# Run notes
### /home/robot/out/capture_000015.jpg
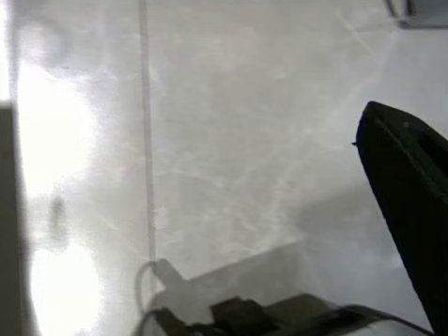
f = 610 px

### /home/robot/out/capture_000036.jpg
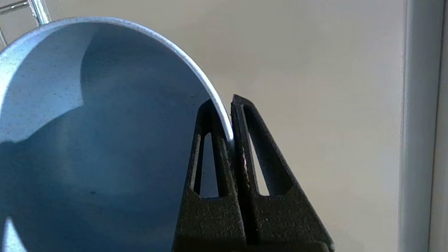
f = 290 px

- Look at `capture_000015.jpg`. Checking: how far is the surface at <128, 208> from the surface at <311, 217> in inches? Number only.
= 11.0
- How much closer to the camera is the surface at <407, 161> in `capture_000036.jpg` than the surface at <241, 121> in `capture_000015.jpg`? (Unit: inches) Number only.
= 27.9
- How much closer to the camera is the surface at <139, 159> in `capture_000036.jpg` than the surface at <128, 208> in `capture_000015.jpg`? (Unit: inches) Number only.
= 28.5
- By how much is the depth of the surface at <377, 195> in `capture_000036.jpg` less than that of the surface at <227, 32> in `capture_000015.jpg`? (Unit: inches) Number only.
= 26.6
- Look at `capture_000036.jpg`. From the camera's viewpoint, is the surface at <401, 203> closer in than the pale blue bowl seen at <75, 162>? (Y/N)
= N
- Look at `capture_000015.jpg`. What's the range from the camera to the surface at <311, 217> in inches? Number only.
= 38.8
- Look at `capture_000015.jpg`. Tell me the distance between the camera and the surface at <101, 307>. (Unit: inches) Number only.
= 34.8
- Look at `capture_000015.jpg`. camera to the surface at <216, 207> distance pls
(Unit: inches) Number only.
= 36.9
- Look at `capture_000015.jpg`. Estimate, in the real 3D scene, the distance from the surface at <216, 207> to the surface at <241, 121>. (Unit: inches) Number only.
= 5.2
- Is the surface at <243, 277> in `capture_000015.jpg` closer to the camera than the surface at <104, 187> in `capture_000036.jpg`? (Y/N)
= N
